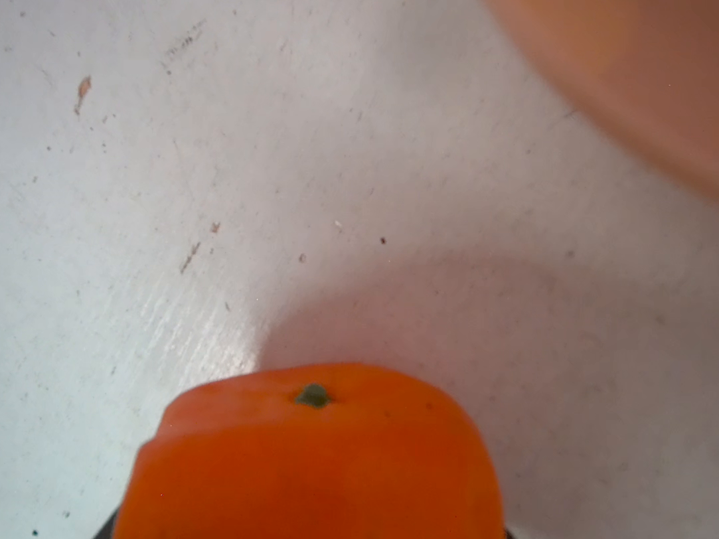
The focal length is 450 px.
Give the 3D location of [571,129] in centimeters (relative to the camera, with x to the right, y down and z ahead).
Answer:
(4.4, -2.8, 10.3)

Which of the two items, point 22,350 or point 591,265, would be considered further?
point 22,350

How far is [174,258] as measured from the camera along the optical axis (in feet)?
0.396

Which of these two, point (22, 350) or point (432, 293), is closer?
point (432, 293)

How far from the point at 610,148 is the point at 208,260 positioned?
9.8 cm

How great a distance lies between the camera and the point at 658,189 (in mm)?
102

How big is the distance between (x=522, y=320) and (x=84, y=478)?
138mm

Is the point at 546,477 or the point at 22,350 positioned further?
the point at 22,350

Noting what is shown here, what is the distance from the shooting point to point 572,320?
0.352 feet

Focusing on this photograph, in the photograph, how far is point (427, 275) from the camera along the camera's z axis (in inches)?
4.35

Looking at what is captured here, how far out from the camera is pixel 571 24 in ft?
0.325

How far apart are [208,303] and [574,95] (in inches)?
3.92

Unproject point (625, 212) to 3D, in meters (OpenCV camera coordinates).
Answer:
(0.055, -0.011, 0.103)

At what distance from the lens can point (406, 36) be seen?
10.5 cm

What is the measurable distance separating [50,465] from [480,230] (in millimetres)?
149

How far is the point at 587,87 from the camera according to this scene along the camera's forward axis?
0.330ft

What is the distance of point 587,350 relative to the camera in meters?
0.107

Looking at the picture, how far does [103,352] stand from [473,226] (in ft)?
0.365

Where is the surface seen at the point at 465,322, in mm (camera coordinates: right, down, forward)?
(24, 12, 111)

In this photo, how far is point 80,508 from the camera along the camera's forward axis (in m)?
0.136
